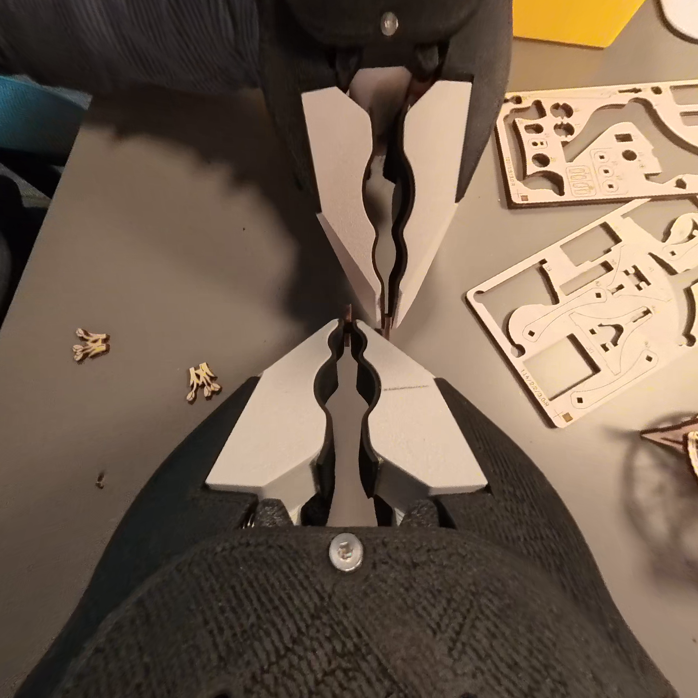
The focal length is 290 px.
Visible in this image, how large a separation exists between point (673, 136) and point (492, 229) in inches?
5.46

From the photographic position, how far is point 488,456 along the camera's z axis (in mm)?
71

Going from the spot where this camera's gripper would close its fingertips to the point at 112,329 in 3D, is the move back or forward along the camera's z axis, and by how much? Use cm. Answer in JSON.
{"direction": "forward", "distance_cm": 2.7}

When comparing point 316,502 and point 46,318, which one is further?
point 46,318

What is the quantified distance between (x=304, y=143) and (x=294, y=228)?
0.259ft

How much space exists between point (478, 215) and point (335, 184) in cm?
11.4

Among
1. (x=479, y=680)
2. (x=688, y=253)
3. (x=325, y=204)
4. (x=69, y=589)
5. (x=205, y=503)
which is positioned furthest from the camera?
(x=688, y=253)

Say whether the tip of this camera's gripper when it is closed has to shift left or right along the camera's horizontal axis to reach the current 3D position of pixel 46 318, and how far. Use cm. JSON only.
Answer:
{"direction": "left", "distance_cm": 18.9}

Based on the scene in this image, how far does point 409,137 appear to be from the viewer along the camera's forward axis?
115mm

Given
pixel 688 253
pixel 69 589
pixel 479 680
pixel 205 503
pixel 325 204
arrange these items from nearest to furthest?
1. pixel 479 680
2. pixel 205 503
3. pixel 325 204
4. pixel 69 589
5. pixel 688 253

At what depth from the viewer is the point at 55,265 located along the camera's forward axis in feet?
0.625

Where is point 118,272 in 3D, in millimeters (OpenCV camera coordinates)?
(-148, -49, 188)

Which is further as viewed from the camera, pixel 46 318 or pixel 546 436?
pixel 46 318

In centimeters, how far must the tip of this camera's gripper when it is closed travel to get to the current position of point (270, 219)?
9.7

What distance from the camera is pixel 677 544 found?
147 mm

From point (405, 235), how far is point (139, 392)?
0.172 m

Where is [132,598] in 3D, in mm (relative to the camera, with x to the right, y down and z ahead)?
(-34, 39, 45)

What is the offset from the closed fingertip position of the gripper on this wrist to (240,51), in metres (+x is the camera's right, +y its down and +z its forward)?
(-0.059, -0.150, 0.007)

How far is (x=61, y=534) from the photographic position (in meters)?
0.156

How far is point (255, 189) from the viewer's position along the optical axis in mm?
198

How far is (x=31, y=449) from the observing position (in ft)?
0.546

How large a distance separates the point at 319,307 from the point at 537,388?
132 millimetres

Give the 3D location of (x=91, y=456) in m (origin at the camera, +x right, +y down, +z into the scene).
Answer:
(-0.145, 0.060, 0.165)

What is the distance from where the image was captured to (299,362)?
10.4 centimetres

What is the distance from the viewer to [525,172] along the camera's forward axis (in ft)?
0.626

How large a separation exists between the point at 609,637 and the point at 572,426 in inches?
5.64

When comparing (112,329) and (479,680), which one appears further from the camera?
(112,329)
